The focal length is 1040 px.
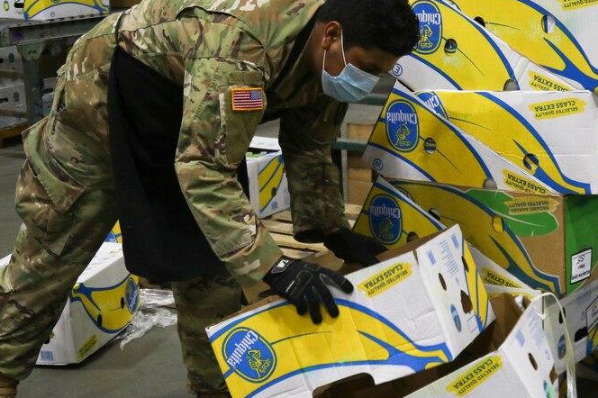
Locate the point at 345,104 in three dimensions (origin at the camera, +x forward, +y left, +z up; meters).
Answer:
(2.60, -0.12, 0.24)

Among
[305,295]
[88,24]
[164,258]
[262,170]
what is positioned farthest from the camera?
[88,24]

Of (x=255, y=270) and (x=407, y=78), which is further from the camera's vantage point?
(x=407, y=78)

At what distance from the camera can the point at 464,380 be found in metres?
2.16

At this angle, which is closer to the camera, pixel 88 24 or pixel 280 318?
pixel 280 318

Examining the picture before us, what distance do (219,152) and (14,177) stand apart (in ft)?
13.4

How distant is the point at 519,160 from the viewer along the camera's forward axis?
2.62 metres

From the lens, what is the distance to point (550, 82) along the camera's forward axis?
261 cm

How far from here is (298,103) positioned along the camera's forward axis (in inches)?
97.3

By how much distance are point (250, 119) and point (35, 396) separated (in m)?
1.44

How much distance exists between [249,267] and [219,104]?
1.16 ft

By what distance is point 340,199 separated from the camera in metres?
2.70

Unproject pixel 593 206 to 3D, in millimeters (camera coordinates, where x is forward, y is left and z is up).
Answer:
(2679, -767, -20)

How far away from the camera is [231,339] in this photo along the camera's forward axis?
7.25 ft

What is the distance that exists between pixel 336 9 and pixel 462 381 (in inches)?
32.8

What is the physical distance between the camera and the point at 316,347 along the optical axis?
2192 mm

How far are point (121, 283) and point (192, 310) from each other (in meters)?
0.90

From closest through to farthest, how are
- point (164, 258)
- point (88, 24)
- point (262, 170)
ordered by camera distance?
1. point (164, 258)
2. point (262, 170)
3. point (88, 24)

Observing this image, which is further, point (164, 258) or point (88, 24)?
point (88, 24)

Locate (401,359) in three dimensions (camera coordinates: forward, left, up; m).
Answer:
(2.17, -0.21, -0.34)

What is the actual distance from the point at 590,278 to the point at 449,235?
0.58m

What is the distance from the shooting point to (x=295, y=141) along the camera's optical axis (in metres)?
2.67

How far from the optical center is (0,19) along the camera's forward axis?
20.4 feet
